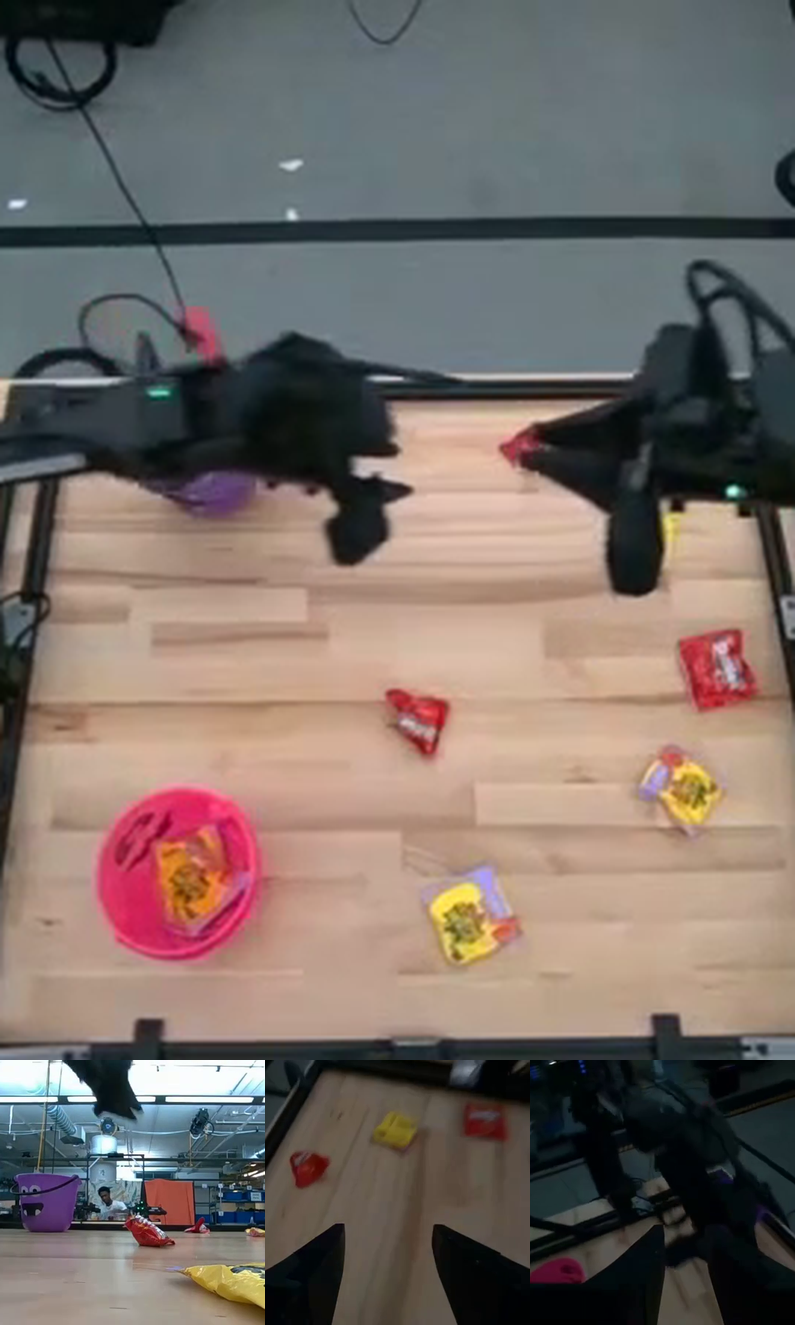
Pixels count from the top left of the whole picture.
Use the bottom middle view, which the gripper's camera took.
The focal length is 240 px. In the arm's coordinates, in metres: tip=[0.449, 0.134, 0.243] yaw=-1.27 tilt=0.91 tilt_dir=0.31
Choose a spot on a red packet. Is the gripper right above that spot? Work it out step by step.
Red packet: at (307, 1167)
Where the gripper would land: (380, 1307)
Offset right in the picture ~ -0.115 m
Offset up in the picture ~ 0.207 m
Picture right, in the arm's axes = (cos(yaw), sin(yaw)) = (cos(-1.27), sin(-1.27)) = (0.296, -0.955)
Picture up, in the arm's axes = (-sin(yaw), cos(yaw)) = (0.955, 0.296)
Move = offset right * picture right + offset up * picture up = -0.115 * (0.296, -0.955) + 0.207 * (0.955, 0.296) = (0.164, 0.171) m
New position = tip + move = (0.449, 0.134) + (0.164, 0.171) = (0.613, 0.305) m
Distance to move = sqrt(0.164**2 + 0.171**2) = 0.237 m
Lined up (within 0.02 m)? 0.237 >= 0.02, so no
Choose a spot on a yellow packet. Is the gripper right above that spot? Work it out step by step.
Yellow packet: at (395, 1130)
Where the gripper would land: (380, 1307)
Offset right in the picture ~ 0.036 m
Offset up in the picture ~ 0.294 m
Picture right, in the arm's axes = (cos(yaw), sin(yaw)) = (cos(-1.27), sin(-1.27)) = (0.296, -0.955)
Picture up, in the arm's axes = (-sin(yaw), cos(yaw)) = (0.955, 0.296)
Move = offset right * picture right + offset up * picture up = 0.036 * (0.296, -0.955) + 0.294 * (0.955, 0.296) = (0.291, 0.053) m
New position = tip + move = (0.449, 0.134) + (0.291, 0.053) = (0.740, 0.187) m
Distance to move = sqrt(0.291**2 + 0.053**2) = 0.296 m
Lined up (within 0.02 m)? 0.296 >= 0.02, so no
